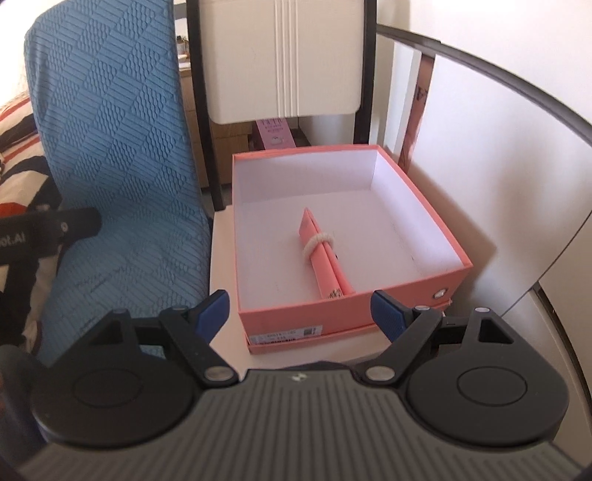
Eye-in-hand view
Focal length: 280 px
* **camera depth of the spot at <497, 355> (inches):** 2.1
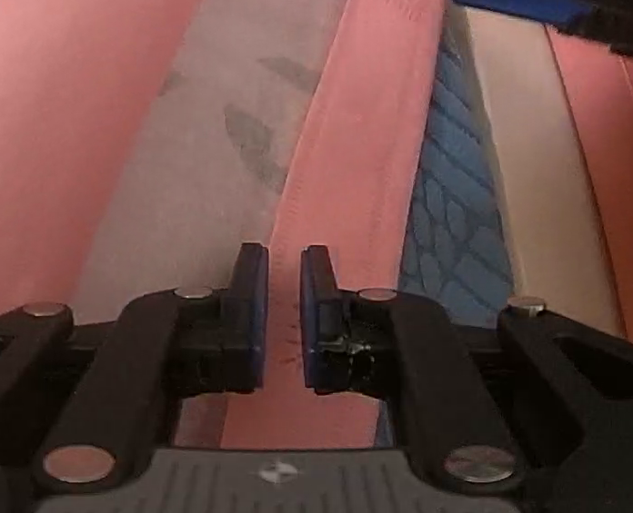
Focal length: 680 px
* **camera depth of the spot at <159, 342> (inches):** 3.6
